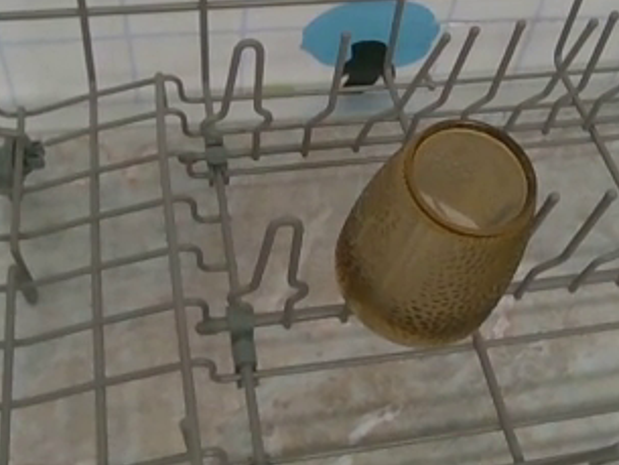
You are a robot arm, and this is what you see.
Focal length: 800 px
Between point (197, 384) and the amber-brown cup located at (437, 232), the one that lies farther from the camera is point (197, 384).
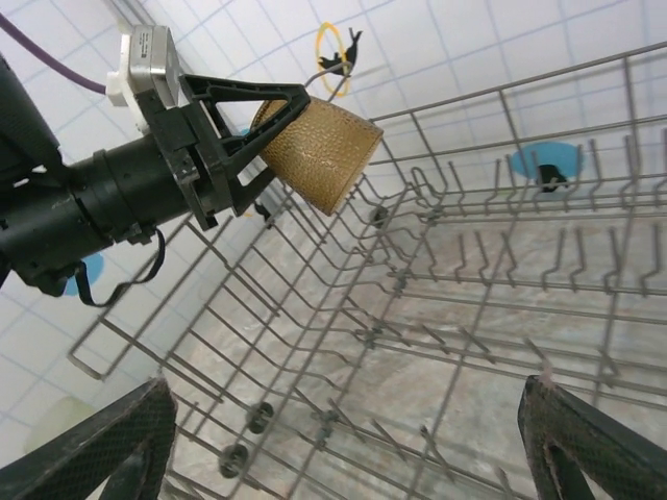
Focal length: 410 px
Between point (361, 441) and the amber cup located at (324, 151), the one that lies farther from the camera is point (361, 441).
